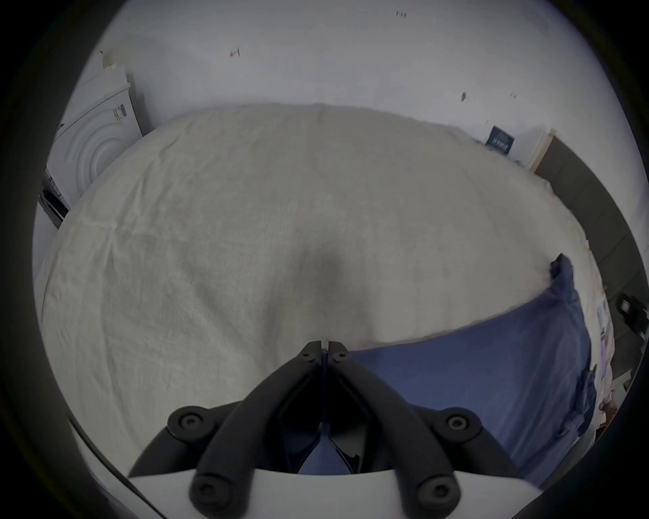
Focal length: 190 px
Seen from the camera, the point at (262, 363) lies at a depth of thirteen centimetres.
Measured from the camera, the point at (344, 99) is sixty centimetres away.
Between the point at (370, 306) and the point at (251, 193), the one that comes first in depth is the point at (370, 306).
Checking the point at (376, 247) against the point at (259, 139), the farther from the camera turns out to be the point at (259, 139).
